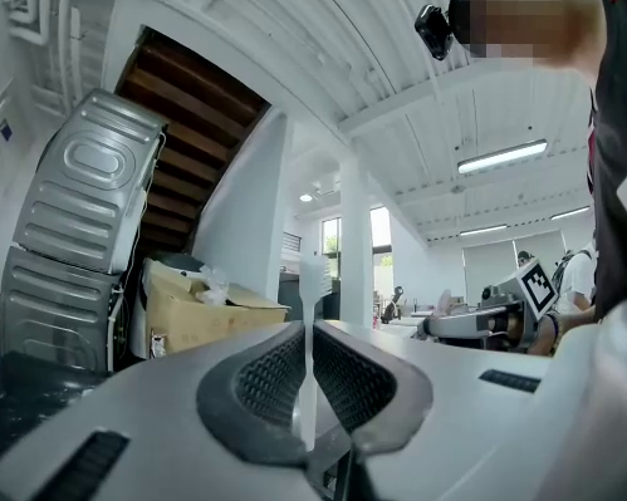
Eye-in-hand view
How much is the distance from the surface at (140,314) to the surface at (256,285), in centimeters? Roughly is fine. Looks like 95 centimeters.
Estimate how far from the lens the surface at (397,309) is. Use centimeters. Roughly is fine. Around 306 centimeters.
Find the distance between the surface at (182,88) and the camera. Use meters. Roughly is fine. About 1.05 meters.
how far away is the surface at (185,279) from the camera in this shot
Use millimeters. The depth is 1016 millimeters.
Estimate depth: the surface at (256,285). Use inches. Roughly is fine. Estimated at 48 inches.
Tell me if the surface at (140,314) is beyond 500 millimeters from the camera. Yes
